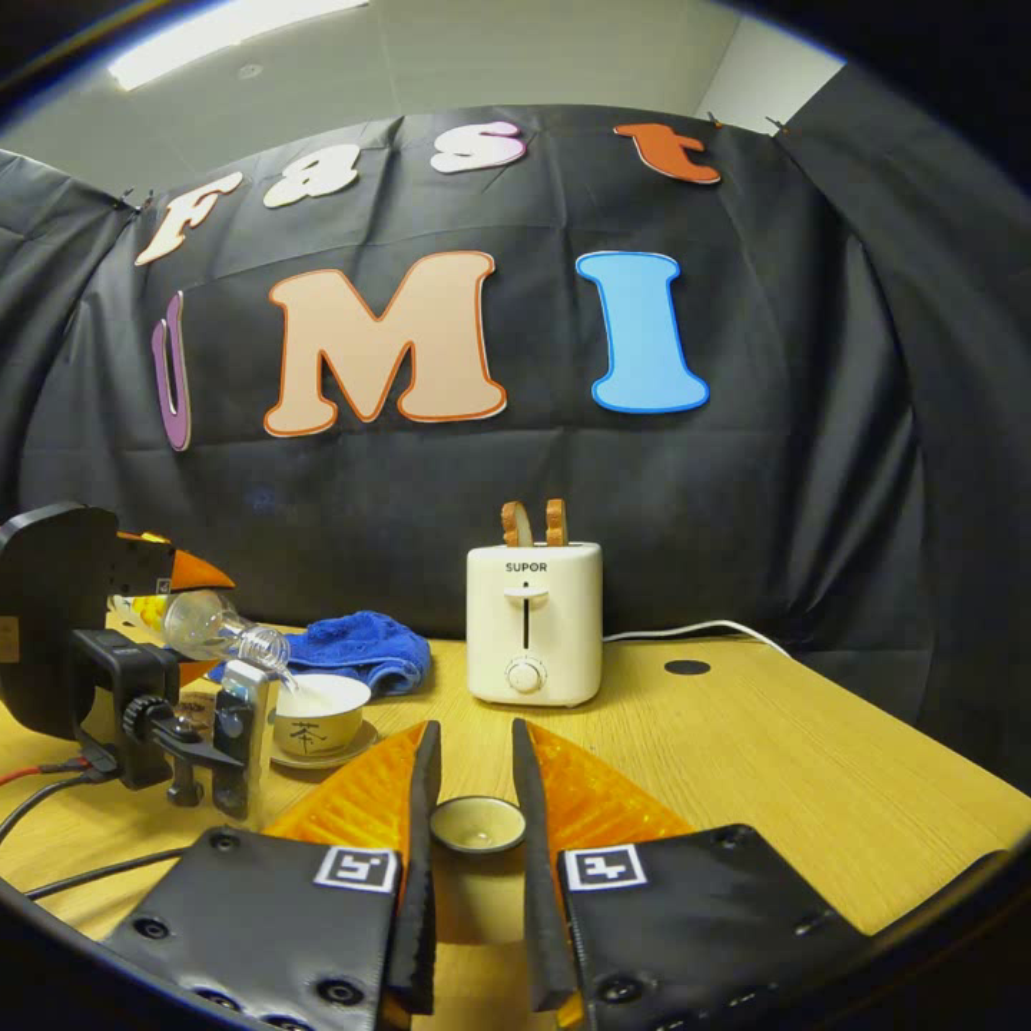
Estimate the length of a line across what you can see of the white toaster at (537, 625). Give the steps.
Actual size ≈ 12.5 cm
Edges: (466, 625), (600, 625)
Apparent size = 600 - 466 = 134 px
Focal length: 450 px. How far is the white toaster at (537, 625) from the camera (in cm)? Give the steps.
Depth = focal length · actual size / apparent size = 450 · 12.5 / 134 = 42.0 cm
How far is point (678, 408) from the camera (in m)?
0.56
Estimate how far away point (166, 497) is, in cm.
72.7
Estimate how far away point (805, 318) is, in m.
0.49
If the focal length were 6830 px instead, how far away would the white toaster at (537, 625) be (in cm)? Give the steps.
Depth = focal length · actual size / apparent size = 6830 · 12.5 / 134 = 637.1 cm
